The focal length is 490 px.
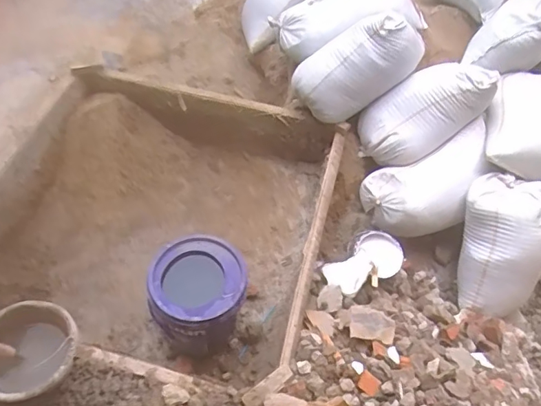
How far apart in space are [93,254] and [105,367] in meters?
0.524

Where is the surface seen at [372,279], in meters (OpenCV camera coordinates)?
(0.343, 0.257, 1.672)

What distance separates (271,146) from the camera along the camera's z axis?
201.5 centimetres

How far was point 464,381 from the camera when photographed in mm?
1302

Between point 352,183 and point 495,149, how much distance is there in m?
0.517

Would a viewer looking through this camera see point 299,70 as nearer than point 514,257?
No

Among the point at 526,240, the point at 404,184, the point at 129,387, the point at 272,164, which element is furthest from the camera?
the point at 272,164

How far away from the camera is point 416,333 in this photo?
4.992ft

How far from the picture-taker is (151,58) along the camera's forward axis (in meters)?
2.296

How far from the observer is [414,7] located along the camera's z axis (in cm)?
180.7

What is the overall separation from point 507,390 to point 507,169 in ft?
2.515

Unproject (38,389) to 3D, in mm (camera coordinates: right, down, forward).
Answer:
(-557, 447, 1187)

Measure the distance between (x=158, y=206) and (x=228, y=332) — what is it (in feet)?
1.992

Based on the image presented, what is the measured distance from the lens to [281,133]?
1964 mm

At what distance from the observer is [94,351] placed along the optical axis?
138.1cm

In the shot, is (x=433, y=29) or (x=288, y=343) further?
(x=433, y=29)

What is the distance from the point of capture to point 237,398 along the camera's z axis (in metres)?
1.332

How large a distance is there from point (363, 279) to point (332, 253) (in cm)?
26.6

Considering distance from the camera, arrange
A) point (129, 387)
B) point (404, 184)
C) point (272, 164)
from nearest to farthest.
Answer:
point (129, 387) < point (404, 184) < point (272, 164)

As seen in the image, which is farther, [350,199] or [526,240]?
[350,199]

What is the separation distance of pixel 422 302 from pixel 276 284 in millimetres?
522

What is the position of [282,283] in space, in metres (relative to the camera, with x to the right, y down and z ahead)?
(0.044, 0.296, 1.825)

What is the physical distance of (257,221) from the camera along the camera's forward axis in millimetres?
1953
